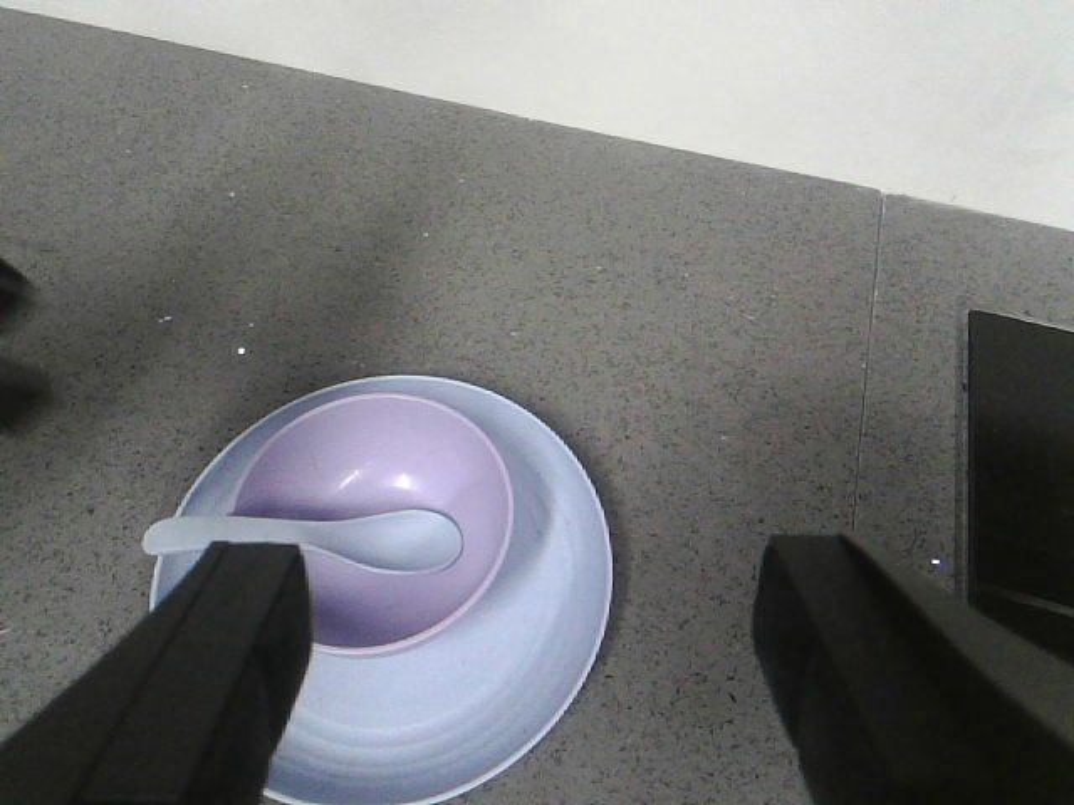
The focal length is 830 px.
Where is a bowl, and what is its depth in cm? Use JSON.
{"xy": [366, 453], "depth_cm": 43.8}
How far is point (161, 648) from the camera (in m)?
0.085
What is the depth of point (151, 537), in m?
0.362
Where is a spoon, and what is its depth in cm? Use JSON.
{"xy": [411, 540], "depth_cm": 42.7}
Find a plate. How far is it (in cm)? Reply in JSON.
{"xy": [415, 725], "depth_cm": 38.0}
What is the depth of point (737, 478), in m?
0.467
